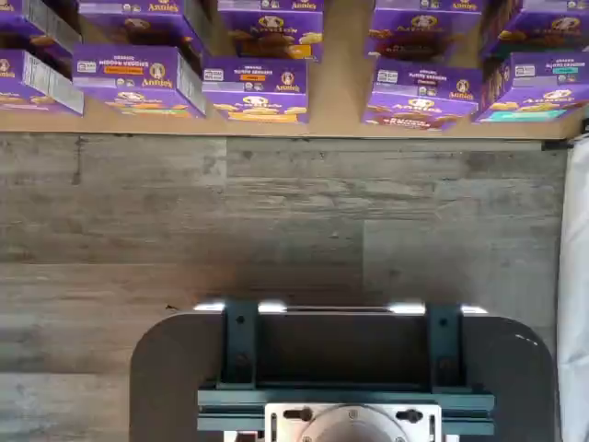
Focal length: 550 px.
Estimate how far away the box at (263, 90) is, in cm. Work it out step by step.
Real size ≈ 13.6 cm
Opposite edges: (203, 90), (306, 90)
Apparent size = 306 - 203 = 103 px
Distance = focal length × real size / apparent size = 550 × 13.6 / 103 = 72.6 cm
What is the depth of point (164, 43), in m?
0.843
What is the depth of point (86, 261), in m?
1.006
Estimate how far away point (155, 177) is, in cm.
100.1
